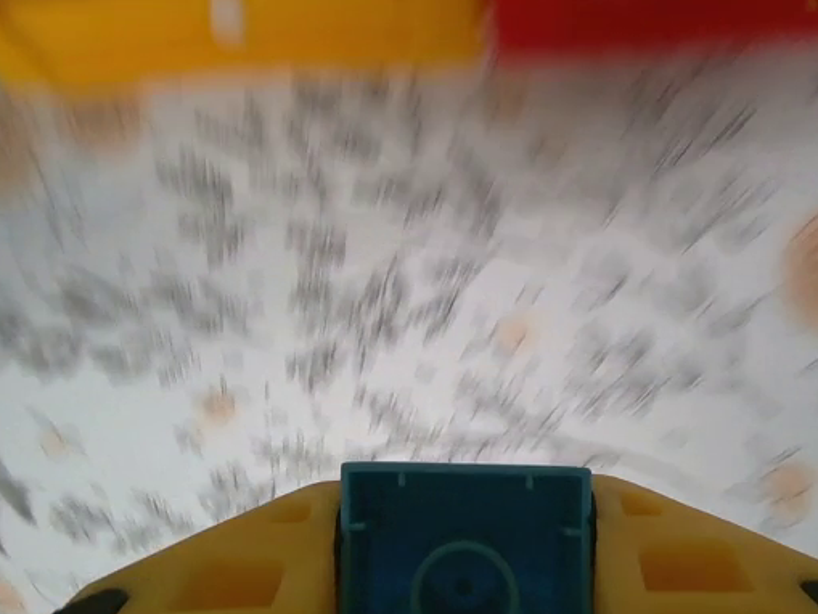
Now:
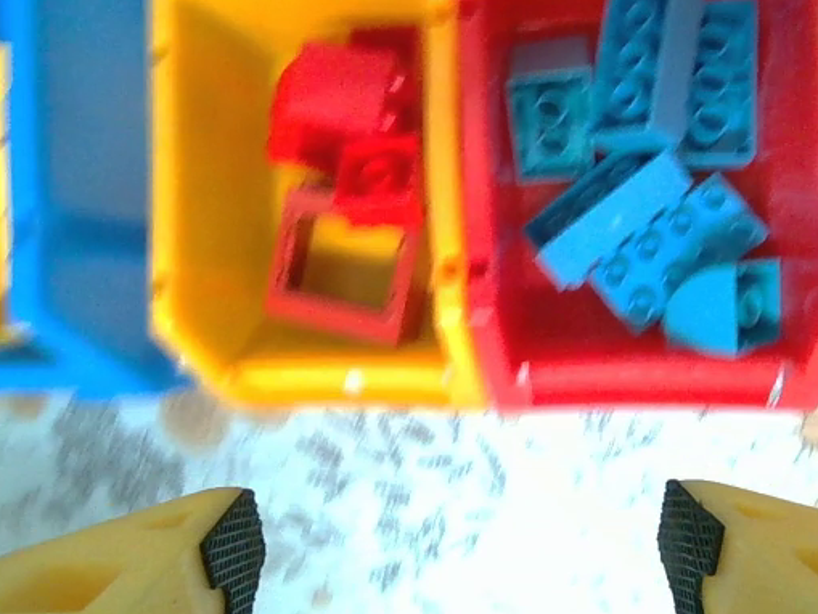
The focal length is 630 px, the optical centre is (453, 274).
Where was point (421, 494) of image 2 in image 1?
[363, 242]
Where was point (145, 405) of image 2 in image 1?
out of view
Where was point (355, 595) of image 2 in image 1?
[269, 397]
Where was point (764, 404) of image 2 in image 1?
out of view
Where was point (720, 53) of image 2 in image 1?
out of view
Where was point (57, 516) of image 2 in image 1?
out of view
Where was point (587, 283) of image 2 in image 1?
out of view
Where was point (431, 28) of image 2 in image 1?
out of view
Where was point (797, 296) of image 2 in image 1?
out of view
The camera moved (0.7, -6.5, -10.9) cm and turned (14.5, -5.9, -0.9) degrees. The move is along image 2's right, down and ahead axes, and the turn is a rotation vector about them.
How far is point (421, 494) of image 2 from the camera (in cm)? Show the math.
Match in image 1: (363, 242)
Lens distortion: small
With the camera's turn undone = (363, 242) rotated by (-14.5, 5.9, 0.9) degrees = (427, 402)
Parallax in y = 402 - 494 = -92 px
Pixels from centre = 402 - 274 = 128 px
Depth = (focal length * move down - pixels from centre * move ahead) / parallax = (630 * (-6.5) - 128 * (-10.9)) / (-92) = (-4095 - (-1395.2)) / (-92) = -2699.8 / (-92) = 29.3 cm
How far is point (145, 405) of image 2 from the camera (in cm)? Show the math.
Match in image 1: out of view, so can't triangulate
Depth ≈ 32.5 cm
